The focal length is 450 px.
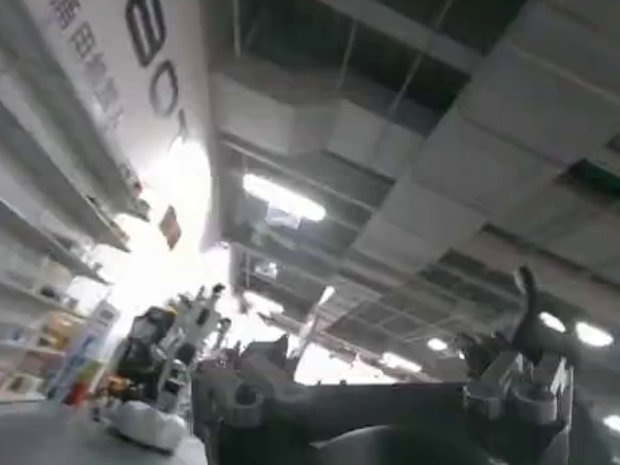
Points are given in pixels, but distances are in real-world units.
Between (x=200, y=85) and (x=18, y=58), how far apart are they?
9.539ft

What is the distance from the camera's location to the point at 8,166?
2.70 metres

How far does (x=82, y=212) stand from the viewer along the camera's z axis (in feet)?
11.48

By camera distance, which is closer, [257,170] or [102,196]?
[102,196]

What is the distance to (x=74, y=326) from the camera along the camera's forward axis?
174.28 inches

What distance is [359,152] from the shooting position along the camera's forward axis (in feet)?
19.05

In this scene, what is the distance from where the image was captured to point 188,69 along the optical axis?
4.64 m

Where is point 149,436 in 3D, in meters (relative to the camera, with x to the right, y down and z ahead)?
(-1.527, 1.951, 4.384)

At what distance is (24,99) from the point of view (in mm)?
2592

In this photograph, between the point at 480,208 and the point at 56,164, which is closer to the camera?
the point at 56,164

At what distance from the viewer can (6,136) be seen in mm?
2476

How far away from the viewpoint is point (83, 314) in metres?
4.51

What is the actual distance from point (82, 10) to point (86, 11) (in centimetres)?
4.7

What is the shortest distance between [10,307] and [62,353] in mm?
1075

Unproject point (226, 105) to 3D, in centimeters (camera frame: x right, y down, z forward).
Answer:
(-103.0, -160.5, 577.0)

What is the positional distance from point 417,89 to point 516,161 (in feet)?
5.36

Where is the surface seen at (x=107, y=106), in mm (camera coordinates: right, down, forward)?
(-1516, -950, 3535)

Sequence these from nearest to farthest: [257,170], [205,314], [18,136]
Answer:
1. [18,136]
2. [205,314]
3. [257,170]

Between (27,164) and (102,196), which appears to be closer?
(27,164)

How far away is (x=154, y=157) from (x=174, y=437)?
2.88 metres

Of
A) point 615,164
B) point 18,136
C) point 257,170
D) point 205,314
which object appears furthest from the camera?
point 257,170

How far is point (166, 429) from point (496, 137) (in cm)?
412.4

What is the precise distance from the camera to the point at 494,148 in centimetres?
364.1
